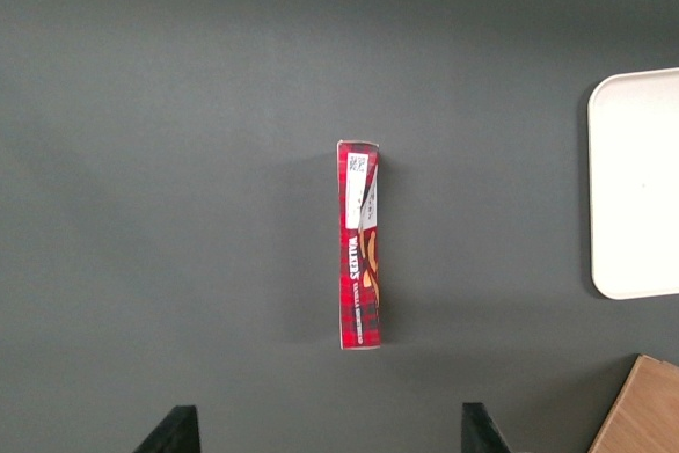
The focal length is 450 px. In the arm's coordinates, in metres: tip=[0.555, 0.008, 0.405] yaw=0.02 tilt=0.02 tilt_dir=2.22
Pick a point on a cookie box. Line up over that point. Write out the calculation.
Cookie box: at (357, 246)
Spot straight below the gripper: (349, 272)
Gap right in the image ≈ 0.008 m
Gap up in the image ≈ 0.026 m
Image right, in the arm's axes = (cos(yaw), sin(yaw)) = (cos(0.02), sin(0.02)) = (1.000, 0.020)
Image up, in the arm's axes = (-sin(yaw), cos(yaw)) = (-0.020, 1.000)
Move = gap right × image right + gap up × image up = 0.008 × (1.000, 0.020) + 0.026 × (-0.020, 1.000) = (0.007, 0.026) m
Goal = tip + move = (0.555, 0.008) + (0.007, 0.026) = (0.562, 0.034) m
Distance to move = √(0.007² + 0.026²) = 0.027 m
Lined up already (within 0.02 m)? 0.027 ≥ 0.02, so no
